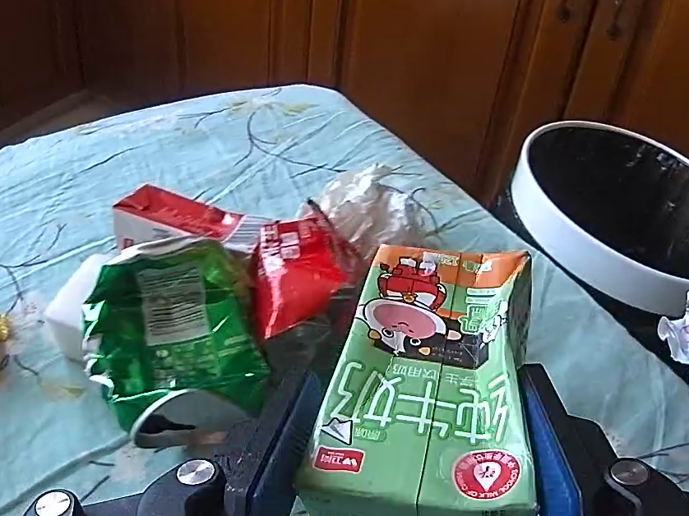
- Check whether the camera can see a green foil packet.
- yep
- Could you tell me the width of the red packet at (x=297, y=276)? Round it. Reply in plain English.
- Looks like 4 centimetres.
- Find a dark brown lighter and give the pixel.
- I'd need a view that shows the dark brown lighter, and this one doesn't.
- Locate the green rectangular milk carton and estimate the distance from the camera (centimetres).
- (x=428, y=391), 11 centimetres
